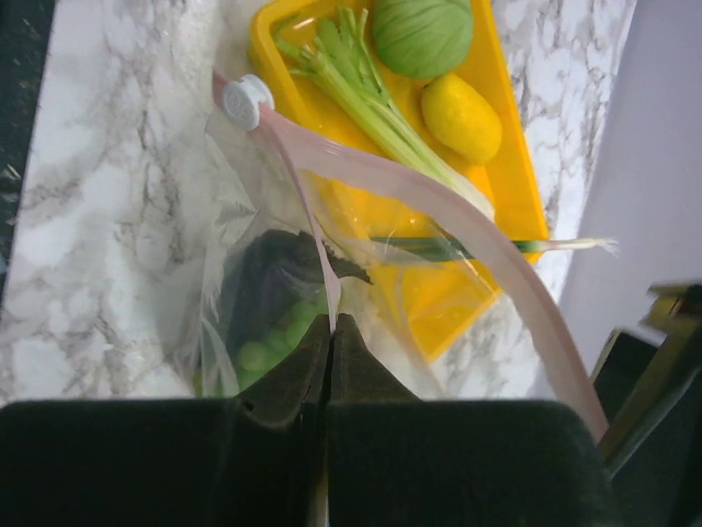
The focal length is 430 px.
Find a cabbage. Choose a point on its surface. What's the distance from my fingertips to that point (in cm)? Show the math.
Where the fingertips would meet: pixel (336, 323), depth ≈ 14.9 cm
Cabbage: pixel (422, 37), depth ≈ 37.1 cm
Ahead = object depth - fingertip depth = 37.1 - 14.9 = 22.2 cm
Right of the fingertips ≈ 6.6 cm
Down from the fingertips ≈ -21.7 cm
Distance = √(ahead² + right² + down²) = √(22.2² + 6.6² + (-21.7)²) = 31.7 cm
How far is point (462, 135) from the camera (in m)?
0.458
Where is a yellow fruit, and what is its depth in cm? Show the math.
Pixel: (459, 118)
Opposite edges: (440, 140), (483, 98)
Size in the image = √((483 - 440)² + (140 - 98)²) = 60 px
Physical size ≈ 6.1 cm
Distance = focal length · physical size / size in the image = 430 · 6.1 / 60 = 43.7 cm
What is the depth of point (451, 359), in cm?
58.6
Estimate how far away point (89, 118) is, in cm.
31.7
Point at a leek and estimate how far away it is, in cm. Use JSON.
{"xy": [342, 68], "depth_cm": 40.4}
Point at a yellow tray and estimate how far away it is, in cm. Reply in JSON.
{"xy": [440, 318], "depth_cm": 50.6}
